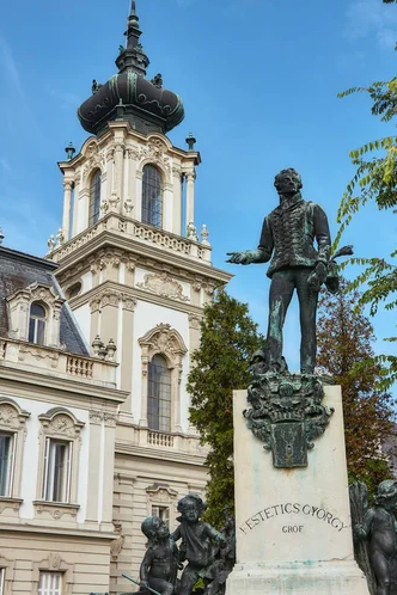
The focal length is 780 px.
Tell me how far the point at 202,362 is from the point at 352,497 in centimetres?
1402

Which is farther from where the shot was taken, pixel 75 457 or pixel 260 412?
pixel 75 457

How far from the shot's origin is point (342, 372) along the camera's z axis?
2123cm

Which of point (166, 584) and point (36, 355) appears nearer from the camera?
point (166, 584)

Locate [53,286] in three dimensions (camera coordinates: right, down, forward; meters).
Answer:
(-5.26, -0.41, 28.50)

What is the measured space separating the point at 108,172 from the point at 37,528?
57.7 feet

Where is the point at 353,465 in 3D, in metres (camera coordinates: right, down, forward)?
(3.74, 4.06, 18.83)

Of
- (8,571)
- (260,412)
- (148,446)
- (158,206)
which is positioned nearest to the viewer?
(260,412)

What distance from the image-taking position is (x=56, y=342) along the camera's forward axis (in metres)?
25.9

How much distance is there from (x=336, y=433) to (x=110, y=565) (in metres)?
21.9

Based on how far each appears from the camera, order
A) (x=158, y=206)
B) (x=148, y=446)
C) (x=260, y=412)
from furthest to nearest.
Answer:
(x=158, y=206) → (x=148, y=446) → (x=260, y=412)

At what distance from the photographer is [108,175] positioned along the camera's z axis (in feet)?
116

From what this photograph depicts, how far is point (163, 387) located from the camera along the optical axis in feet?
106

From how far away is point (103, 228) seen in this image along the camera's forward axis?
1296 inches

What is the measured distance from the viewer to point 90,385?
25751mm

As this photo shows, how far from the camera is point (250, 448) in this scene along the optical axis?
7.40m

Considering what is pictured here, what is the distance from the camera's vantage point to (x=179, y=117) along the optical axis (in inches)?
1550

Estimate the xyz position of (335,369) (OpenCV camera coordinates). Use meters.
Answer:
(3.74, 1.98, 21.34)

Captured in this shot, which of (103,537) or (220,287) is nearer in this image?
(103,537)

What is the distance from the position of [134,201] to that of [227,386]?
15744mm

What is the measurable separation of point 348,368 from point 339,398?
1397 centimetres

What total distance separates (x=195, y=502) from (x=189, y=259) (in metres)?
26.2

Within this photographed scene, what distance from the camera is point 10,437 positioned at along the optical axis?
77.5 ft
